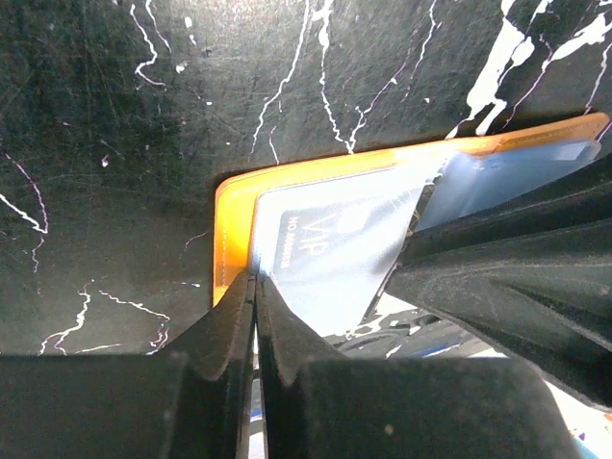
[INFO] the spot at [62, 84] z-depth: 8 centimeters.
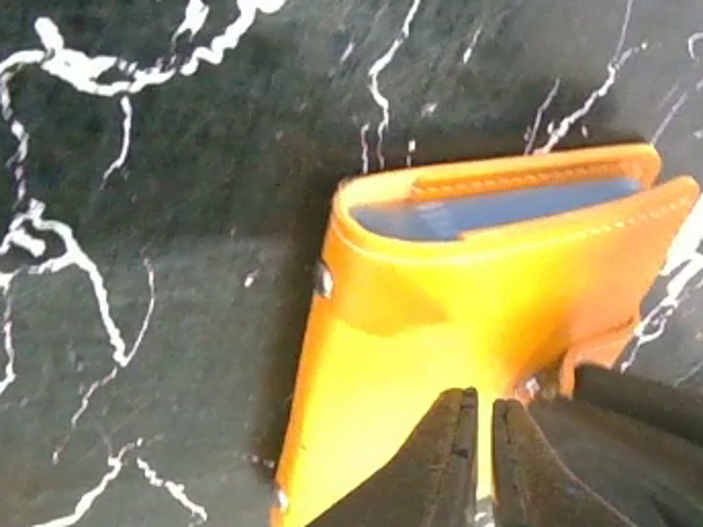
[INFO] the spot at [160, 215] z-depth: 14 centimeters.
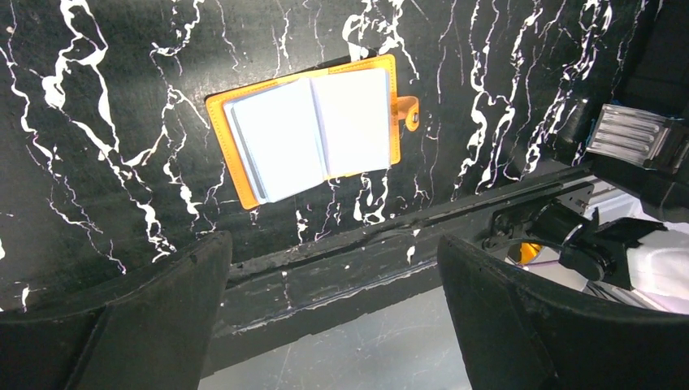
[INFO] the spot at [514, 293] z-depth: 9 centimeters.
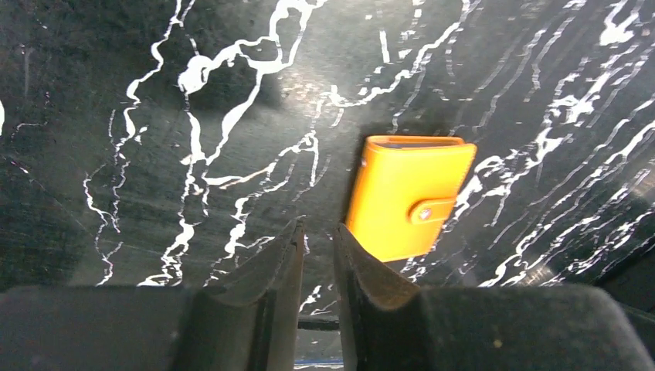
[INFO] the spot at [564, 17] z-depth: 19 centimeters.
